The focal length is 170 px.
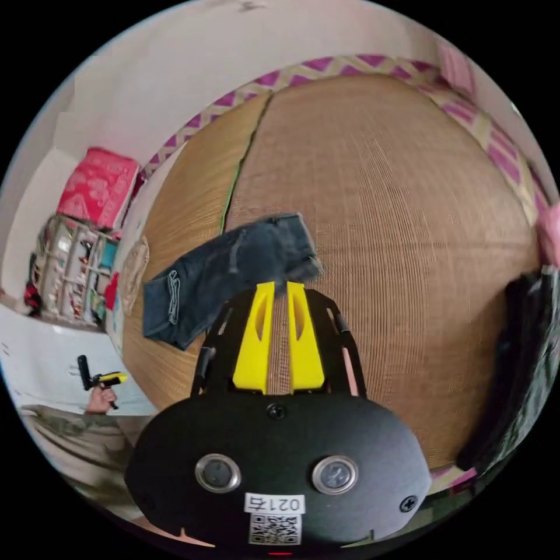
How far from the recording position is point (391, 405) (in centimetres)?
23.4

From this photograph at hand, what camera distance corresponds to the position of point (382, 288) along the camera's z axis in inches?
11.33

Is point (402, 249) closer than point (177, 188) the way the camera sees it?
Yes

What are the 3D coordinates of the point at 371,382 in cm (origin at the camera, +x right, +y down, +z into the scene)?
(16.9, 18.2, 26.1)

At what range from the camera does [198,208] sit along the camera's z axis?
0.632 meters

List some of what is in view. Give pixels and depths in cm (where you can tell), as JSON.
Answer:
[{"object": "cluttered shelf", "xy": [70, 269]}, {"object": "folded red quilt", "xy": [98, 185]}, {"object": "woven straw mat", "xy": [397, 193], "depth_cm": 30.3}]

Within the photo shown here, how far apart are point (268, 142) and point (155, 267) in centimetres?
81.3

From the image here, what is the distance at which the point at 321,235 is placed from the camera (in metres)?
0.366

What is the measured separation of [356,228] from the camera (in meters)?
0.332

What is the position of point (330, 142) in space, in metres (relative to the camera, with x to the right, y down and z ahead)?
(0.156, -0.475, 0.415)

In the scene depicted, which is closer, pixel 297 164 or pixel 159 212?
pixel 297 164

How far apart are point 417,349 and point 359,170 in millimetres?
444

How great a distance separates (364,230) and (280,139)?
54.9cm

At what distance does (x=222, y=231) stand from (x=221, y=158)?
505mm

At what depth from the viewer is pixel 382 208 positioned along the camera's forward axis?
315mm

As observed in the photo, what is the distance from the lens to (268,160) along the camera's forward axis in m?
0.513

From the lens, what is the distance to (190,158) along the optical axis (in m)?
0.916

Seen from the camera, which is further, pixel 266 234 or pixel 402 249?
pixel 266 234
